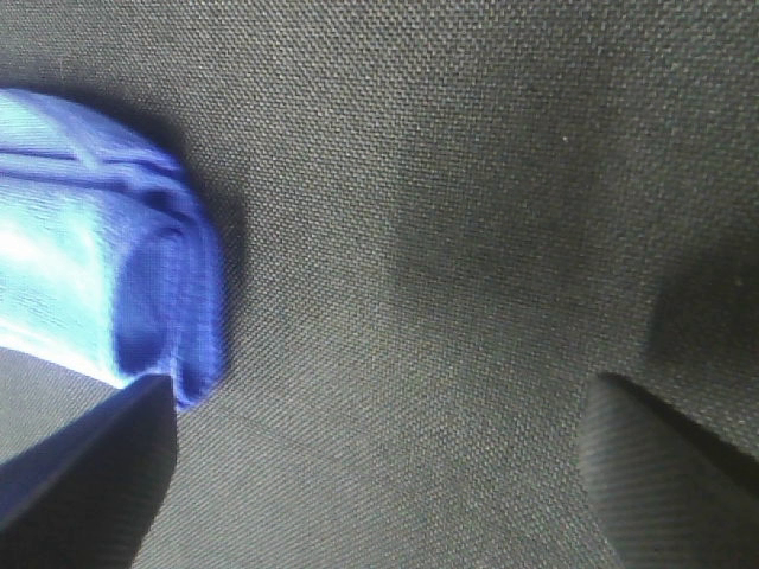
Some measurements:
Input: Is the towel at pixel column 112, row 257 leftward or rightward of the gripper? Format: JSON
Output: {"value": "left"}
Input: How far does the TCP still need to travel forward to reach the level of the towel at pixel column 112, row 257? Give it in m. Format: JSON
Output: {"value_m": 0.061}
